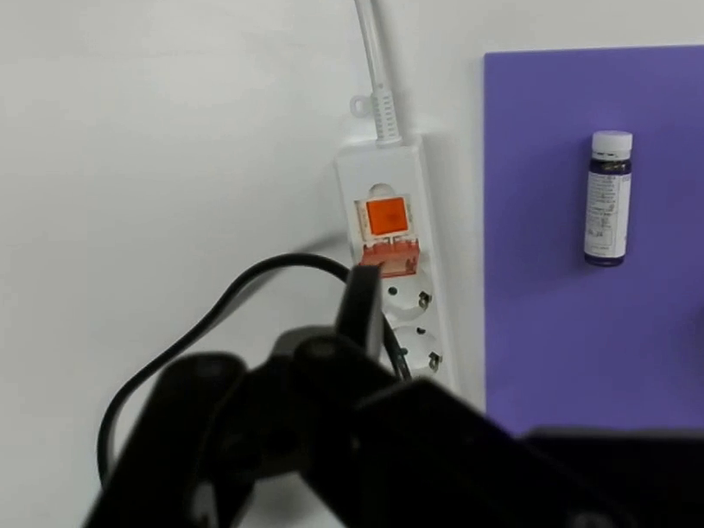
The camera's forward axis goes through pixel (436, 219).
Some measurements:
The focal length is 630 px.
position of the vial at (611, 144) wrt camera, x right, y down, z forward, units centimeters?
[10.0, -4.3, 36.2]
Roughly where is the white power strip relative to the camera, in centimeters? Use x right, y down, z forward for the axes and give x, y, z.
[-3.1, -2.8, 35.8]
